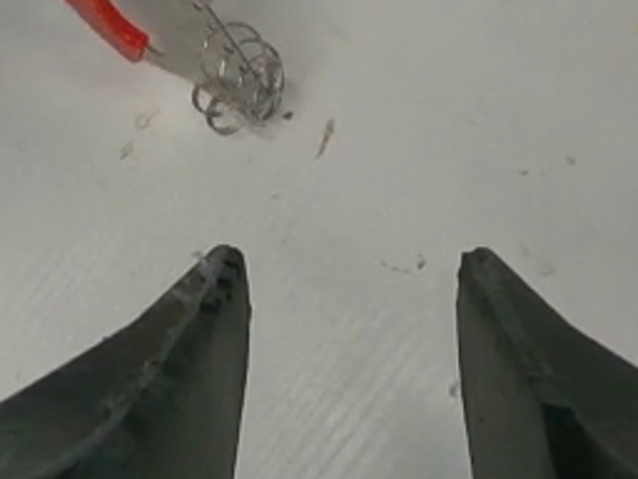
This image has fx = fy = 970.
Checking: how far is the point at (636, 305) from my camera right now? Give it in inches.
12.5 inches.

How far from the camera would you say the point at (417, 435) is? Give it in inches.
12.5 inches.

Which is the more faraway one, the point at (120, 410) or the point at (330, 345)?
The point at (330, 345).

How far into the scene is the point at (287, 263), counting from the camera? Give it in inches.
13.3 inches.

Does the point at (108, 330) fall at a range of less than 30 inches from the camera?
Yes.

